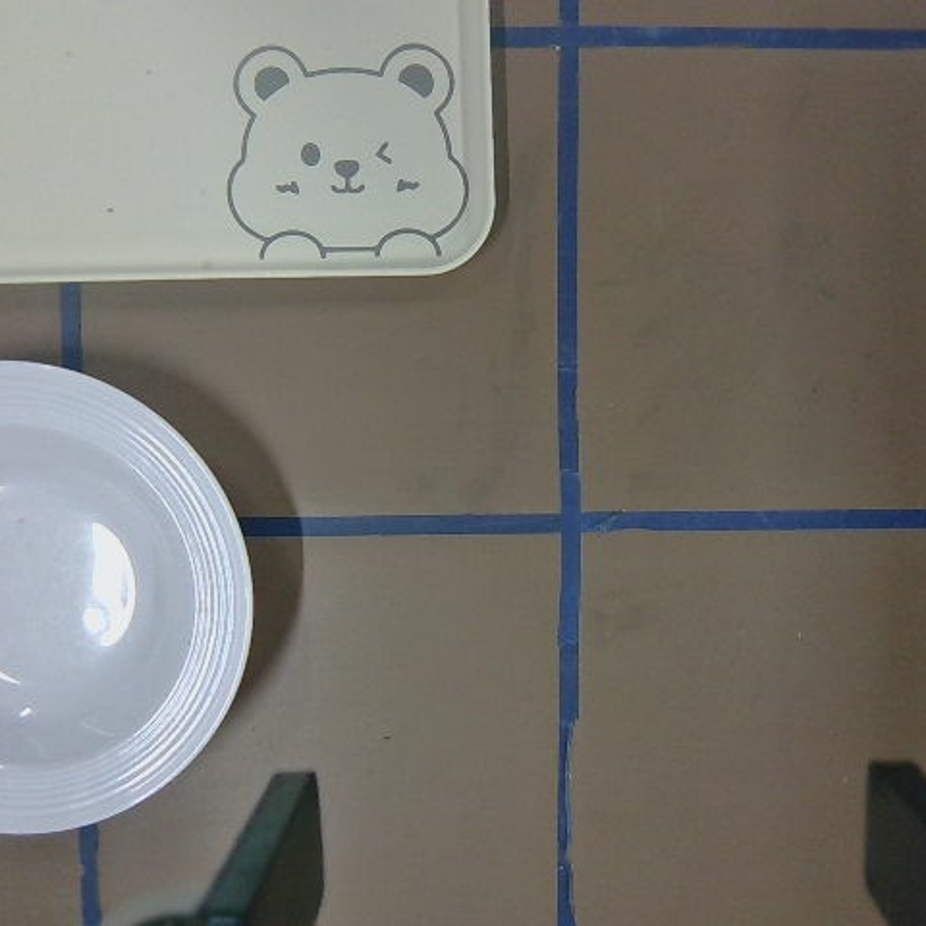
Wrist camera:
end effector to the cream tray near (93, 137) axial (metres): 0.29
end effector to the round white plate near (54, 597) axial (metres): 0.29
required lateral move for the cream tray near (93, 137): left
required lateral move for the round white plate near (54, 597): left
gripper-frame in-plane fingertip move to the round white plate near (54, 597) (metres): left: 0.25 and down: 0.04
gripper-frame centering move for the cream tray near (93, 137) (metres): left: 0.22 and up: 0.18
